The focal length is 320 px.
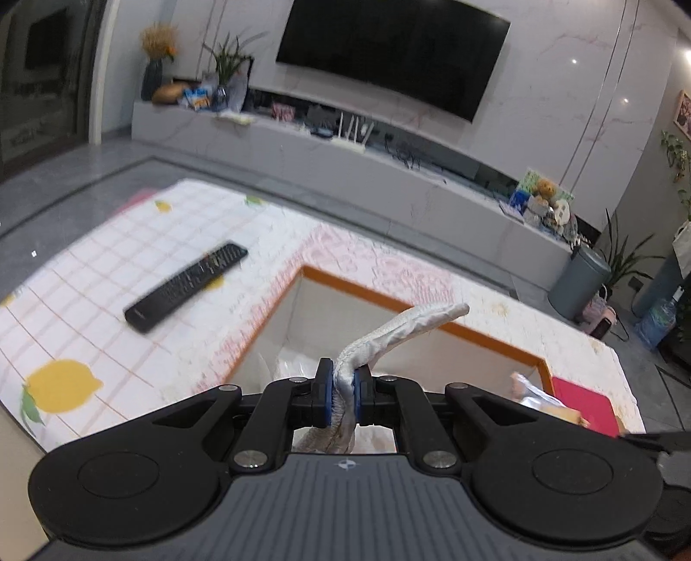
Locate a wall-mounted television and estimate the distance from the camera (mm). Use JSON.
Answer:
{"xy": [394, 57], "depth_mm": 1445}

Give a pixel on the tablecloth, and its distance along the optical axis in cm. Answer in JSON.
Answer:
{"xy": [129, 241], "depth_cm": 44.3}

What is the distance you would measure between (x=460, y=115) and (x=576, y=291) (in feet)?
4.016

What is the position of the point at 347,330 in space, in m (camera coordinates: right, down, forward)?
(0.003, 0.044, 0.375)

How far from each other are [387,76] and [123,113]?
2.086 metres

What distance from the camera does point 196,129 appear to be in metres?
1.828

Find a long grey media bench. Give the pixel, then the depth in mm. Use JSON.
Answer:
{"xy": [302, 147], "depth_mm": 1755}

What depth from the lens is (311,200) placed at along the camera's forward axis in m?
1.793

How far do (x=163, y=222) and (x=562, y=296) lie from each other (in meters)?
1.983

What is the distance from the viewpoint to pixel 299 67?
5.494 feet

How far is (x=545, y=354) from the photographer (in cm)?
54.3

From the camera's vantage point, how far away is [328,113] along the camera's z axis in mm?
1820

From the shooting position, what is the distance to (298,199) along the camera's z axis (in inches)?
69.06

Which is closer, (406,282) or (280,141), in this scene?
(406,282)

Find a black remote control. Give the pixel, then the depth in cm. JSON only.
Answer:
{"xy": [186, 287], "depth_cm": 39.0}

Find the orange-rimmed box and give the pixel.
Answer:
(400, 306)

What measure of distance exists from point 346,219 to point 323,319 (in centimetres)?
141.2

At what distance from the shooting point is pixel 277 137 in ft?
5.761

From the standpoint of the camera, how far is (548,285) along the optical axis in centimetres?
177.4

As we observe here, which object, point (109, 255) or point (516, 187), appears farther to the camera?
point (516, 187)

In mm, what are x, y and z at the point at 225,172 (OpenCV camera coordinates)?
(-747, -752, 1821)

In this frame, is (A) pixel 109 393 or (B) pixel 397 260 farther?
(B) pixel 397 260
